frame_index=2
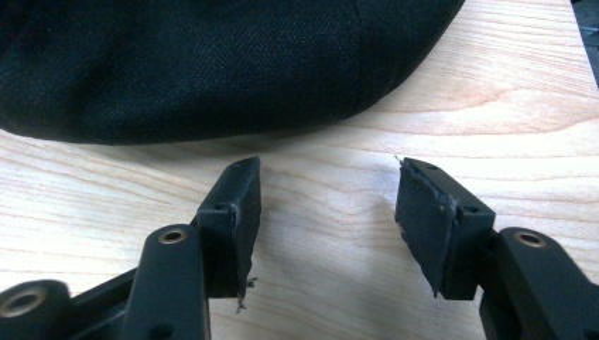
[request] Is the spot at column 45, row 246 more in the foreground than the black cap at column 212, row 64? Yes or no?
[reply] no
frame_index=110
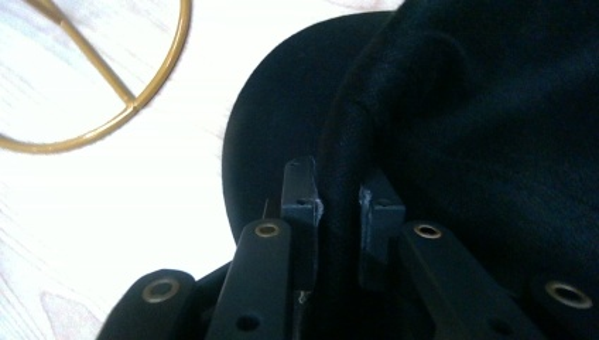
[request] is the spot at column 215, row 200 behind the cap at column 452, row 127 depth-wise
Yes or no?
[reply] yes
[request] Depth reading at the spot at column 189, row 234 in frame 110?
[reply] 15.4 centimetres
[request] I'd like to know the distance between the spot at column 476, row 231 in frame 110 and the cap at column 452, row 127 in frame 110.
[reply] 4.2 centimetres
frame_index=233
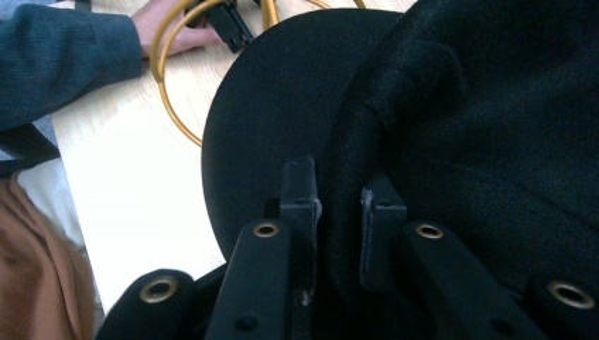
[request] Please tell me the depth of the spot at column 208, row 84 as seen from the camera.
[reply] 42.2 centimetres
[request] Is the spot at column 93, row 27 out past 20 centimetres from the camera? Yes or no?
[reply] yes
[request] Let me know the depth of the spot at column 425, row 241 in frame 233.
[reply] 6.9 centimetres
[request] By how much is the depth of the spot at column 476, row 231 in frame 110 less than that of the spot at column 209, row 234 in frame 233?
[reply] 24.9 centimetres
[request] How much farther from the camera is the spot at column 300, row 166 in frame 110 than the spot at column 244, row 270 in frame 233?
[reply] 4.7 centimetres
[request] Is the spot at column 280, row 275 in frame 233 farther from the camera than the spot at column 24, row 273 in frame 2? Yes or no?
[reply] no
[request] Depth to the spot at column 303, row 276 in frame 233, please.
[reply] 8.4 centimetres
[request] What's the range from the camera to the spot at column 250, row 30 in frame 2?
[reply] 12.0 centimetres
